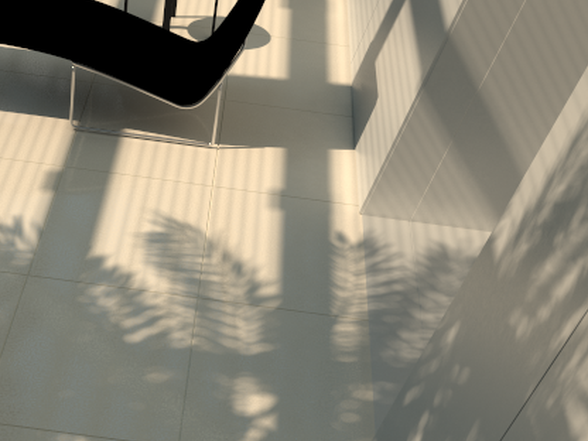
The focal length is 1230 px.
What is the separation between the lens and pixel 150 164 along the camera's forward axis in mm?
7022

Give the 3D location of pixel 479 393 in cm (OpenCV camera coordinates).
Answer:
(62, 58, 418)

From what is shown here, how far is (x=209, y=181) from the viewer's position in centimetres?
695

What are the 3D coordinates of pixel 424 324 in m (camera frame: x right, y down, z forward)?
(0.63, 0.50, 6.02)

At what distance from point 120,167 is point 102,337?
164 cm

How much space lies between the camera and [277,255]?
6.37m

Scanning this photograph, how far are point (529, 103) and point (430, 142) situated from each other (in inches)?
20.2

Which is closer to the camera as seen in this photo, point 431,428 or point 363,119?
point 431,428

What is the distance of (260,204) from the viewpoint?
6.81m

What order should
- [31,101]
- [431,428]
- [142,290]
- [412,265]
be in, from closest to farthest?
1. [431,428]
2. [142,290]
3. [412,265]
4. [31,101]

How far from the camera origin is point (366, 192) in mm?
6859

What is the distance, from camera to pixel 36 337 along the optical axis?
5.43m

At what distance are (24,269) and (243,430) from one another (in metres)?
1.50

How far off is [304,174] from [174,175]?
755 millimetres

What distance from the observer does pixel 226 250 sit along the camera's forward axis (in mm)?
6333

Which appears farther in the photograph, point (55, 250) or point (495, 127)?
point (495, 127)

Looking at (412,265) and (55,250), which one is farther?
(412,265)

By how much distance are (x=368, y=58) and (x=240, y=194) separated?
168 centimetres

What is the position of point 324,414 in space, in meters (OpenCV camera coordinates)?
(0.14, 0.83, 5.27)

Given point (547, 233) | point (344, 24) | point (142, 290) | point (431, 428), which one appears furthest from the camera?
point (344, 24)

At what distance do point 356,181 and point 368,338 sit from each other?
1.57 metres

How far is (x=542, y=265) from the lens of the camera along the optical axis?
4.09 m

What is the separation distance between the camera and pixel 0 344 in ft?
17.5
